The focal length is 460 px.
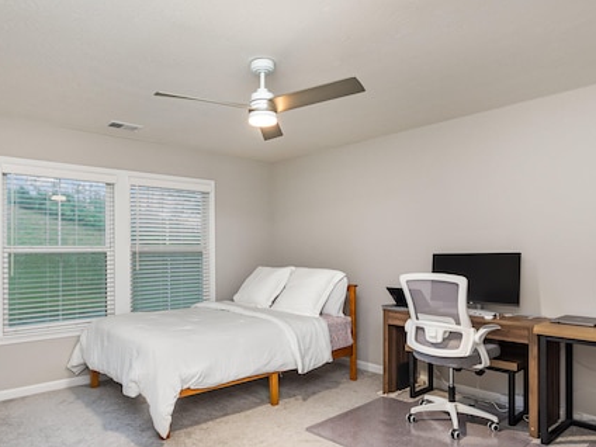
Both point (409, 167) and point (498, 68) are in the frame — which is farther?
point (409, 167)

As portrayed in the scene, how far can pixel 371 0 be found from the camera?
7.47 feet

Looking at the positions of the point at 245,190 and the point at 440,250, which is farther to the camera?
the point at 245,190

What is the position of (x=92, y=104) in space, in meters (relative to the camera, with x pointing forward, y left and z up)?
(3.62, 1.63, 0.93)

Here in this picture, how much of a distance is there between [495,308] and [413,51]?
2263 millimetres

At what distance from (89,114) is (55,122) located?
477 millimetres

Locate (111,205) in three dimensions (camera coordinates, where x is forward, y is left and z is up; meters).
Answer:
(4.53, 1.87, 0.17)

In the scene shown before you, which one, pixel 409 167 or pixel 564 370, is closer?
pixel 564 370

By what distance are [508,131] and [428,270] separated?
53.4 inches

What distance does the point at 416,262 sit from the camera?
4519 mm

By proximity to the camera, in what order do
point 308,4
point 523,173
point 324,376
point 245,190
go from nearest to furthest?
point 308,4, point 523,173, point 324,376, point 245,190

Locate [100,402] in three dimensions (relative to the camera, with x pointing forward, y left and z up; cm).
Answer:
(369, 165, -150)

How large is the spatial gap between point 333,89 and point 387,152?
90.0 inches

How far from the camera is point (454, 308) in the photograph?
3185mm

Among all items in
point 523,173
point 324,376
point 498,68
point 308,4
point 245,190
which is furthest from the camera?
point 245,190

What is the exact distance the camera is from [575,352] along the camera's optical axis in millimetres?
3503

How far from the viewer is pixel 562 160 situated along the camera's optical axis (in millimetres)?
3648

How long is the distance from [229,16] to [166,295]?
11.0ft

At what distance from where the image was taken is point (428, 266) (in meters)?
4.43

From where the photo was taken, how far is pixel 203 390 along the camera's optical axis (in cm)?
315

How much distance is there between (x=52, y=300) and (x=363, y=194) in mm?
3242

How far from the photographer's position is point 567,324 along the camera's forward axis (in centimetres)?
317

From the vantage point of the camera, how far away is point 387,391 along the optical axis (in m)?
4.04
